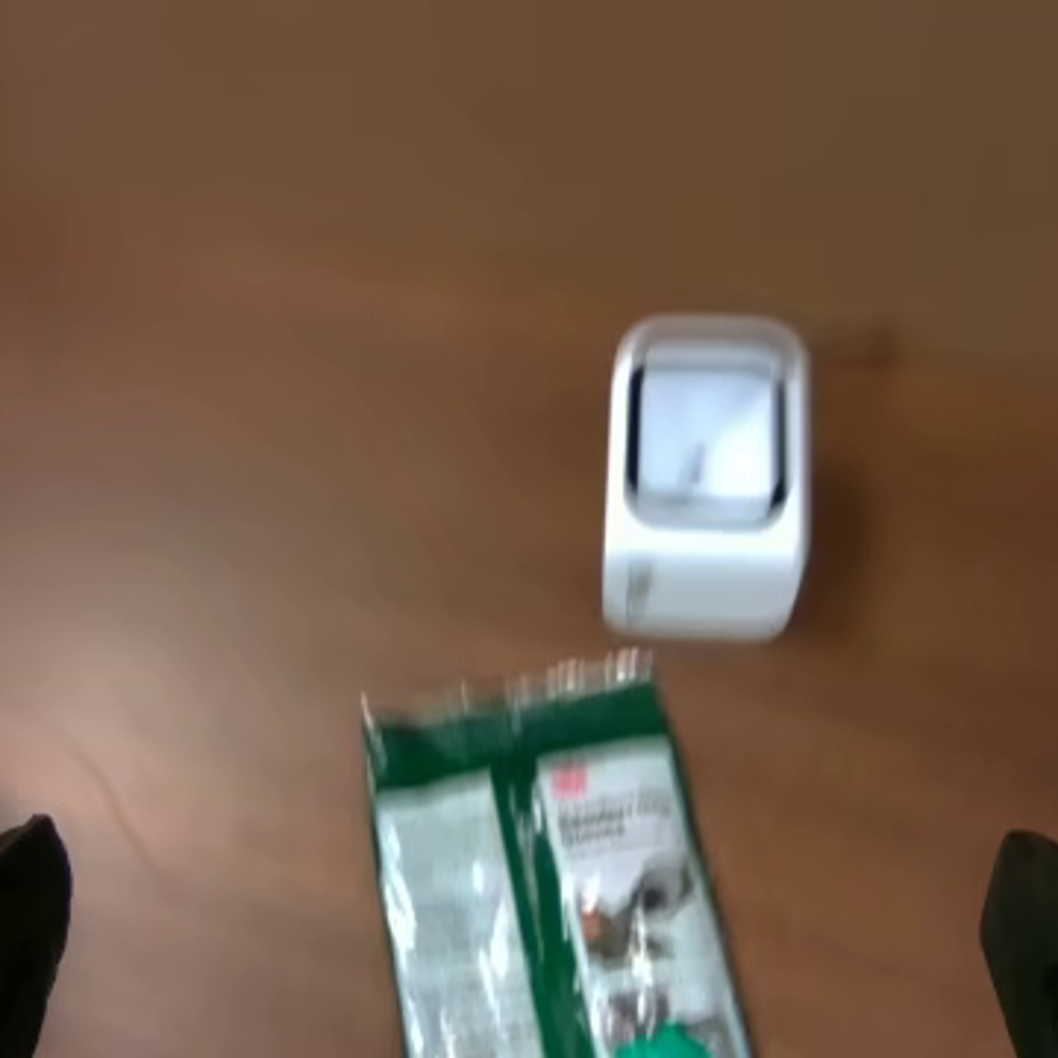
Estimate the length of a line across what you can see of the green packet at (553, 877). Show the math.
True size ~ 13.1 cm
Edge pixels: (384, 907), (696, 852)
Apparent size = sqrt((696 - 384)**2 + (907 - 852)**2) = 317 px
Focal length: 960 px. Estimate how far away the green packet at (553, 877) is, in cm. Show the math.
Distance from the camera = focal length * true size / apparent size = 960 * 13.1 / 317 = 39.7 cm
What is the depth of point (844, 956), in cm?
37.9
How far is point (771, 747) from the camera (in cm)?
42.9
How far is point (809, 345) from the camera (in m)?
0.561
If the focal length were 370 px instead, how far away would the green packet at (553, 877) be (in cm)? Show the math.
Distance from the camera = focal length * true size / apparent size = 370 * 13.1 / 317 = 15.3 cm
